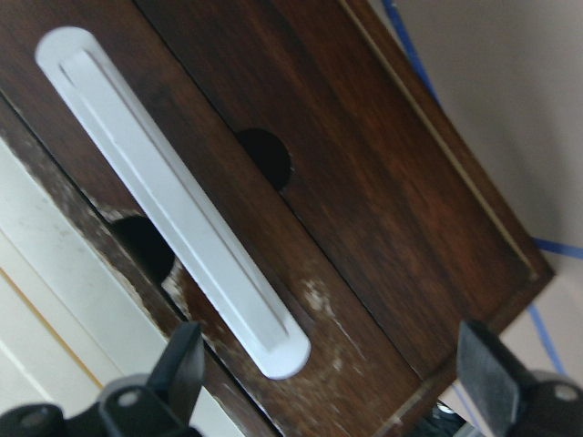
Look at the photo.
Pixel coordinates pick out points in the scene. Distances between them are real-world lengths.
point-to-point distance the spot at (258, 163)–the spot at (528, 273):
18 cm
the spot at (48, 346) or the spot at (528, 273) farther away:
The spot at (528, 273)
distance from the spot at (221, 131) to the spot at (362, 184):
8 cm
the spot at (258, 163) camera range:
23 cm
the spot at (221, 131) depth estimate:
23 cm
